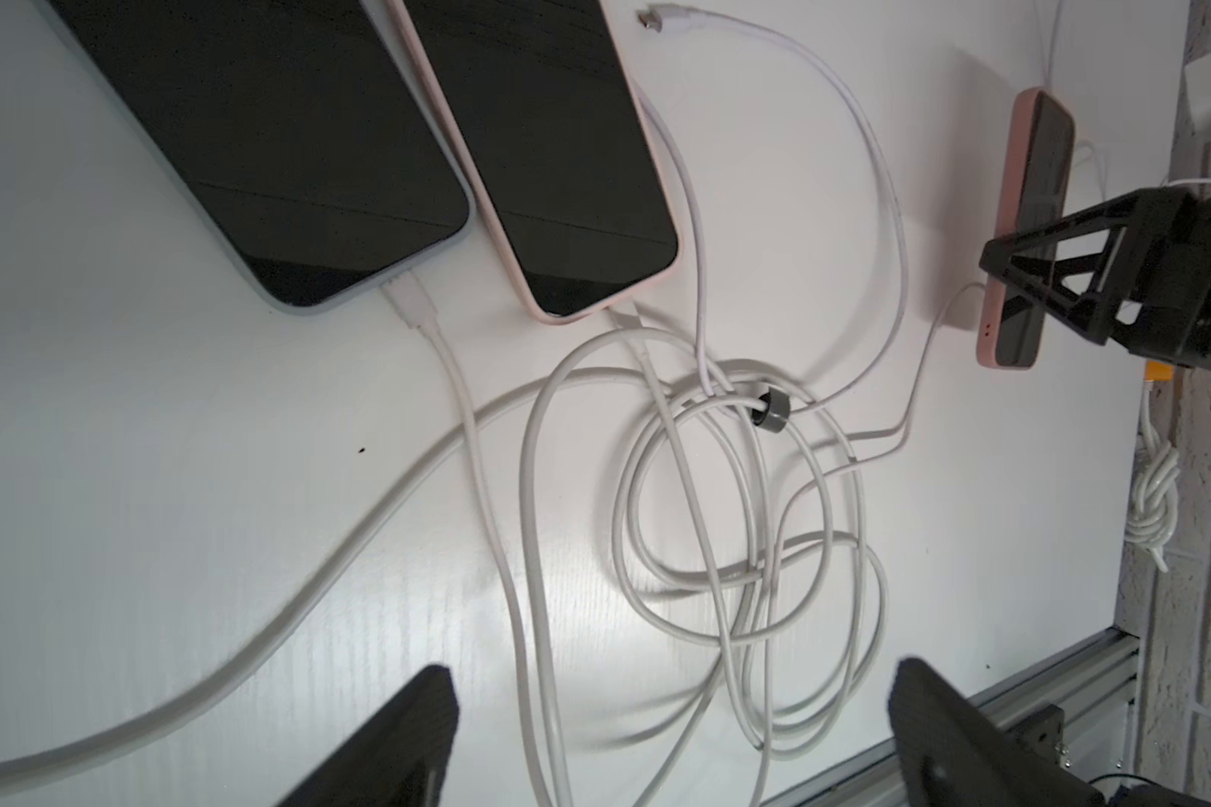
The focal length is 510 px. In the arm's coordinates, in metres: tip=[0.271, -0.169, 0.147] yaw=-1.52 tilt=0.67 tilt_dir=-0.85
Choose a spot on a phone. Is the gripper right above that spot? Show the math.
Phone: pixel (226, 31)
Going straight down, the gripper lands at: (506, 501)
Gap right in the picture ≈ -0.080 m
Gap up in the picture ≈ 0.145 m
Picture right, in the arm's axes = (cos(yaw), sin(yaw)) = (cos(-1.52), sin(-1.52)) = (0.051, -0.999)
Picture up, in the arm's axes = (-sin(yaw), cos(yaw)) = (0.999, 0.051)
Move = gap right × picture right + gap up × picture up = -0.080 × (0.051, -0.999) + 0.145 × (0.999, 0.051) = (0.141, 0.087) m
New position = tip + move = (0.271, -0.169) + (0.141, 0.087) = (0.412, -0.082) m
Distance to move = √(0.141² + 0.087²) = 0.166 m
Lined up (within 0.02 m)? 0.166 ≥ 0.02, so no
